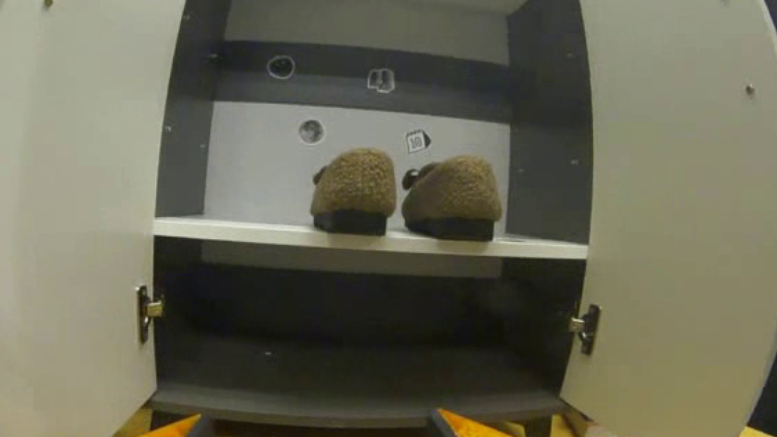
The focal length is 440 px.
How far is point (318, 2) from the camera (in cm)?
62.7
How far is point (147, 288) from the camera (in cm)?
39.8
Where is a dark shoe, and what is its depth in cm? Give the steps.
Position in the image: (351, 184)
Opposite edges: (314, 191), (396, 191)
Size in the image = 396 − 314 = 82 px
Real size ≈ 7.6 cm
Distance = focal length × real size / size in the image = 440 × 7.6 / 82 = 40.8 cm
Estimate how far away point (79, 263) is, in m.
0.271
